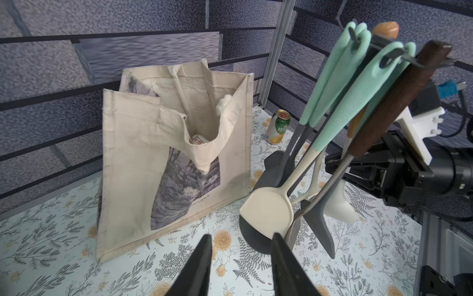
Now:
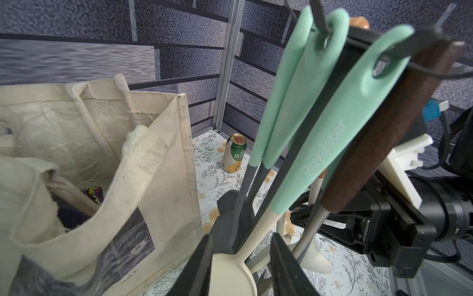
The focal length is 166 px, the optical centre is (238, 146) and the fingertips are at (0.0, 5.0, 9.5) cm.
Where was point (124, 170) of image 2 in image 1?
[222, 119]
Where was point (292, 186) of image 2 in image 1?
[328, 131]
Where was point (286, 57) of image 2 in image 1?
[334, 52]
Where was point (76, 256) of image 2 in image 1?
[207, 156]
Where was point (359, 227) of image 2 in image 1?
[379, 177]
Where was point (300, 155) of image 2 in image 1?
[335, 112]
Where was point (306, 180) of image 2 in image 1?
[337, 127]
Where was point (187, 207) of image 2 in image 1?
[242, 161]
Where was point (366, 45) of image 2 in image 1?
[380, 49]
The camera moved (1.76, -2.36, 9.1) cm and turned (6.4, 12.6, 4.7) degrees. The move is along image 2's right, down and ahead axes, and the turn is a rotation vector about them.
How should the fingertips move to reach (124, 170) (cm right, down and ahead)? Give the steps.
In image 1: (222, 119)
Lens distortion: small
Without the rotation = (222, 119) rotated by (-6.4, -12.6, -4.7) degrees = (183, 140)
Disparity in x = 183 - 124 = 59 px
Pixels from centre = 183 - 238 = -55 px
Depth = (focal length × move right - pixels from centre × move ahead) / disparity = (166 × 1.76 - (-55) × 9.1) / 59 = (292.16 - (-500.5)) / 59 = 792.66 / 59 = 13.4 cm
Right of the camera ≈ -9.3 cm
Down from the camera ≈ 1.7 cm
Offset = (right, down, depth) - fingertips = (-9.3, 1.7, 13.4) - (0.0, 5.0, 9.5) = (-9.3, -3.3, 3.9) cm
Between the fingers? no
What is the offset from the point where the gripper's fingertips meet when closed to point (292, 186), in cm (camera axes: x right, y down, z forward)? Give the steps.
In image 1: (328, 131)
Lens distortion: small, but non-square pixels can throw off triangulation
Estimated depth ≈ 10.7 cm
Right of the camera ≈ 3.4 cm
Down from the camera ≈ 2.4 cm
Offset = (right, down, depth) - fingertips = (3.4, 2.4, 10.7) - (0.0, 5.0, 9.5) = (3.4, -2.6, 1.2) cm
Between the fingers? no
